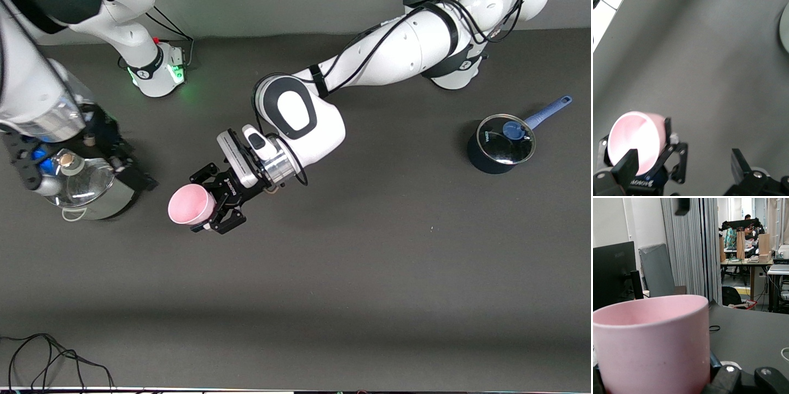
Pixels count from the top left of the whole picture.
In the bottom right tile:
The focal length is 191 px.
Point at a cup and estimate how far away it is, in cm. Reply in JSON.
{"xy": [653, 350], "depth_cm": 8.3}
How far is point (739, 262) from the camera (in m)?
2.53
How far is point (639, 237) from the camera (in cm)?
218.6
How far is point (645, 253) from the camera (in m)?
2.22
